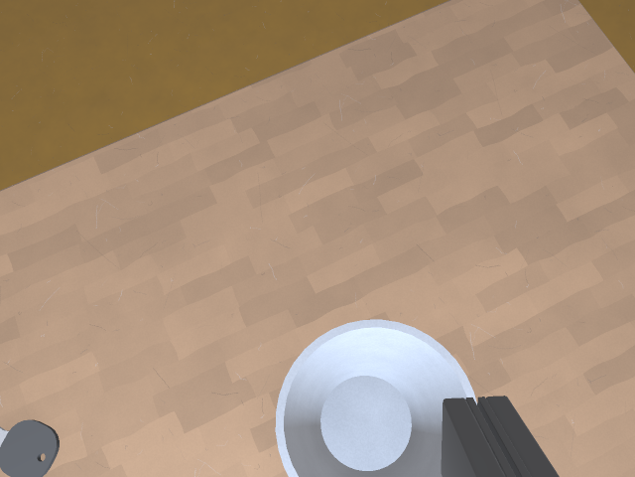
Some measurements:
Q: The cup at x=367, y=402 is it farther from camera than pixel x=144, y=36? Yes or no?
A: No.
Q: The key at x=28, y=449 is it farther from camera than pixel x=146, y=5? Yes or no?
A: No.
Q: Could you estimate how far pixel x=456, y=66 is from the camera? Tell me briefly.
A: Somewhere near 347mm.
